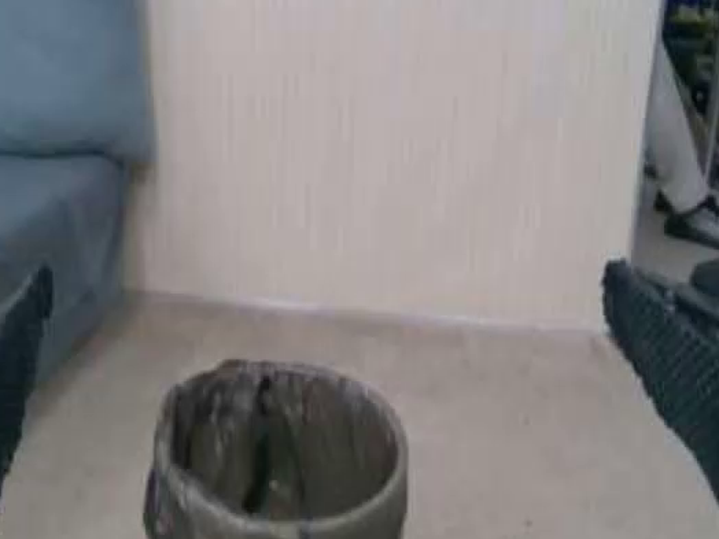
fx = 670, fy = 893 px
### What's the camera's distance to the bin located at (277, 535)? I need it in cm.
Close to 53.4 centimetres.

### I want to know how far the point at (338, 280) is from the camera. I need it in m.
The depth is 1.685 metres.

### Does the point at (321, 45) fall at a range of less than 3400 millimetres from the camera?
Yes

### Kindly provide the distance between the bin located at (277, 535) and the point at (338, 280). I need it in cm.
I get 115.9 centimetres.

